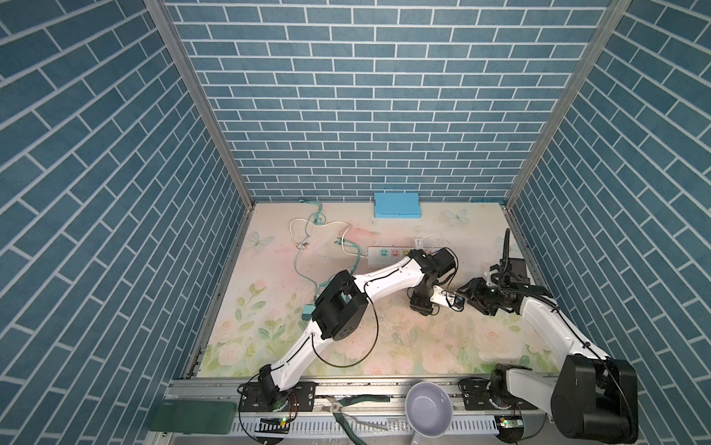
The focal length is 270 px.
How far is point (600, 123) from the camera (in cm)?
78.6
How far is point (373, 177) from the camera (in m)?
1.18
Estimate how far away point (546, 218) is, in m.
1.03
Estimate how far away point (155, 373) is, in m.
0.72
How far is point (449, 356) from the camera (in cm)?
82.7
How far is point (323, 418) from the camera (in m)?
0.72
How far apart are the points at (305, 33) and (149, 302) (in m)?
0.84
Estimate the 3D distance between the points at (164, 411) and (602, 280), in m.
1.24
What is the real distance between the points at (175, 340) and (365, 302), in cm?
64.2
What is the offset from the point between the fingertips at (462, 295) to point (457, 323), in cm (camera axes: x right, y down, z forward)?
-1.3, 9.7, 1.4
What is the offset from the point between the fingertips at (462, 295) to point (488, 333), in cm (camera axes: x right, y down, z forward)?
8.3, 12.2, -0.4
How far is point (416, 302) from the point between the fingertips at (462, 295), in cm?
17.3
